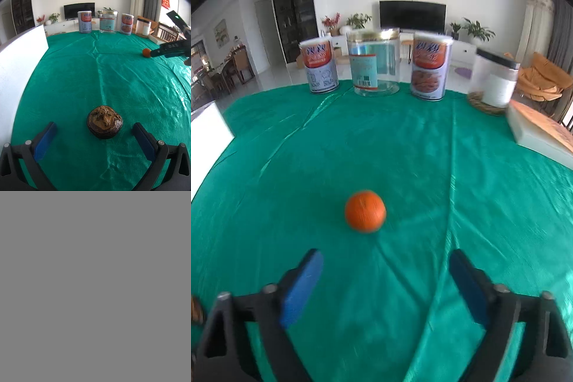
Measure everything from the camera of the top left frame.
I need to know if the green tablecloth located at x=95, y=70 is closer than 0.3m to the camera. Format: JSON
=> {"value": true}
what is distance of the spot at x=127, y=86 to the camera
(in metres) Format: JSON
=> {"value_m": 0.153}
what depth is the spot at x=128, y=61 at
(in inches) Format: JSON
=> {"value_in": 8.0}
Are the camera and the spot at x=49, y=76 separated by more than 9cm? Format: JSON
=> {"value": true}
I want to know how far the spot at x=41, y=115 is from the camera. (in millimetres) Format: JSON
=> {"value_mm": 117}
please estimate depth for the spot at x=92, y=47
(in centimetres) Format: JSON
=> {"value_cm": 24.8}
